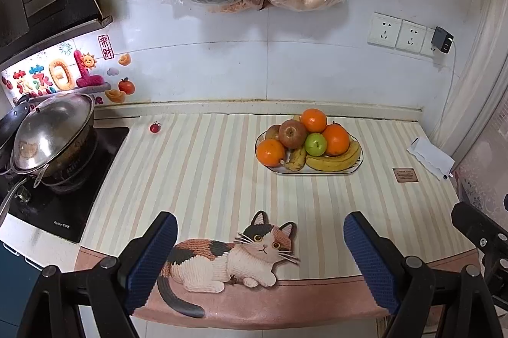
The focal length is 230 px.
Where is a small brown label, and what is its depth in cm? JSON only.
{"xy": [402, 174], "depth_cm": 54.0}
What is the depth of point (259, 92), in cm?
66.4
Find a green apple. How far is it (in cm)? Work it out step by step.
Position in the image: (315, 145)
Opposite edges: (315, 132), (315, 156)
Apparent size = 156 - 132 = 24 px
Actual size ≈ 5.3 cm
Distance from the camera = focal length * actual size / apparent size = 230 * 5.3 / 24 = 50.8 cm
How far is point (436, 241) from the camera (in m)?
0.401
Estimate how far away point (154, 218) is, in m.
0.466
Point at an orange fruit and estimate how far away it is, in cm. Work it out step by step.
Position in the image: (313, 119)
Opposite edges: (313, 108), (313, 132)
Apparent size = 132 - 108 = 24 px
Actual size ≈ 5.7 cm
Distance from the camera = focal length * actual size / apparent size = 230 * 5.7 / 24 = 54.6 cm
